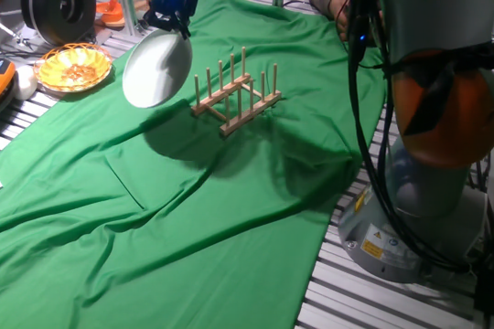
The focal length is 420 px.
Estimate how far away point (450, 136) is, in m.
0.492
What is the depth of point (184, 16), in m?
0.866
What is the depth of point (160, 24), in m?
0.847
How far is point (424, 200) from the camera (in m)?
0.652
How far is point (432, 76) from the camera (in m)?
0.482
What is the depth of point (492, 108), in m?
0.477
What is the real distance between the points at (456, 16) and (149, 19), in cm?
55.4
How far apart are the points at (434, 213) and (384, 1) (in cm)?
33.8
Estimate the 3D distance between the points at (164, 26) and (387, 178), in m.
0.518
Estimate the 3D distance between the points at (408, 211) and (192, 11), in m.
0.562
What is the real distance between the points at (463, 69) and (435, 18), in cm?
6.4
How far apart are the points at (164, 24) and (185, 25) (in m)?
0.054
